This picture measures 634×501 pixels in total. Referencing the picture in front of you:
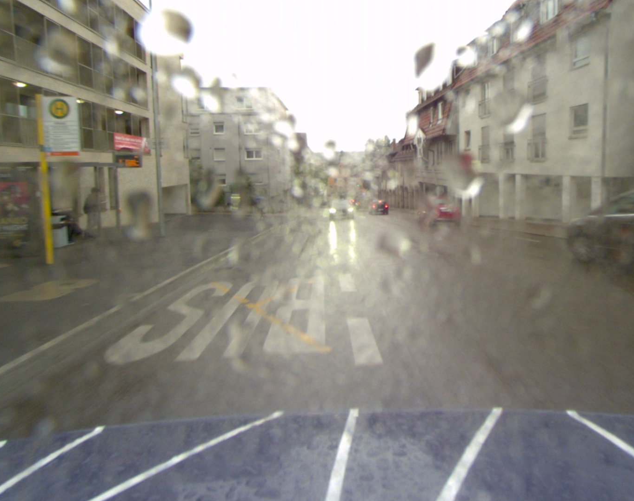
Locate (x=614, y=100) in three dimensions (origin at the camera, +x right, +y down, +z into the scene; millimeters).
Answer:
(10509, -5222, 13447)

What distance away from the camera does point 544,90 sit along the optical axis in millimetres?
17608

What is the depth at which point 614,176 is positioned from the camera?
46.0 ft

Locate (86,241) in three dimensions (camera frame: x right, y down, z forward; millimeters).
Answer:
(-7829, -407, 15544)

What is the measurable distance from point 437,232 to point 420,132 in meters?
23.4

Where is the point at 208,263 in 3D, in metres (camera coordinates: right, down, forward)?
(-2.56, 0.26, 10.76)

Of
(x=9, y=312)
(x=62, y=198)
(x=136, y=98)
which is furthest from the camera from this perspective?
(x=136, y=98)

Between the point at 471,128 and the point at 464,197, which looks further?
the point at 464,197

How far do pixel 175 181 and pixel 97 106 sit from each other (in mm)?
11189

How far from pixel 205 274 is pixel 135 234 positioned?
996cm

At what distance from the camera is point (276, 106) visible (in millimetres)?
50377

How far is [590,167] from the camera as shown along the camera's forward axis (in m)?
15.0

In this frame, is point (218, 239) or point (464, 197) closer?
point (218, 239)

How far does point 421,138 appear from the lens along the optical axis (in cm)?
3788

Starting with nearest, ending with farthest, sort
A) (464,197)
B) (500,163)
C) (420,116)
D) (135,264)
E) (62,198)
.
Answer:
1. (135,264)
2. (62,198)
3. (500,163)
4. (464,197)
5. (420,116)

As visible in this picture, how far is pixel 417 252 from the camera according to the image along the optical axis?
37.3 ft

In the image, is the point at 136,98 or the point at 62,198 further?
the point at 136,98

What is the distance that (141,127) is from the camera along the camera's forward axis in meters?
27.7

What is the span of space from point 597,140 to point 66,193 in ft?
62.7

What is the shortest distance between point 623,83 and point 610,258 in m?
9.91

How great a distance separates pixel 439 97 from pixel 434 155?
520cm

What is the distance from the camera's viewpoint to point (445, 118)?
3027cm

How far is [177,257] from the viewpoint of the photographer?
39.2 ft
